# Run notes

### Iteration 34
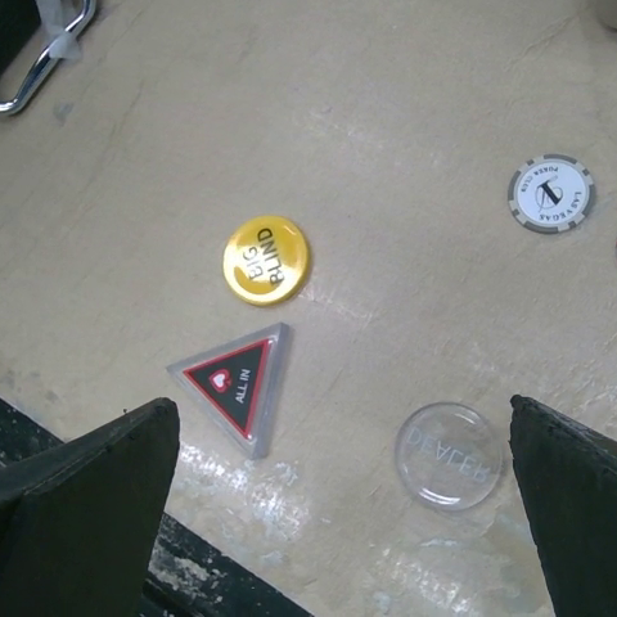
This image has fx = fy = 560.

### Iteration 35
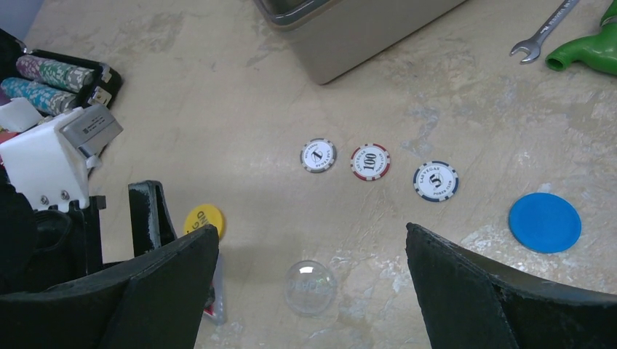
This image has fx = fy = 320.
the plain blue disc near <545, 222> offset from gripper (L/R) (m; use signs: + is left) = -0.192
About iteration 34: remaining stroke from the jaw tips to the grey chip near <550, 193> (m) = 0.145
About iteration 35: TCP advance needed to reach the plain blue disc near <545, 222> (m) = 0.067
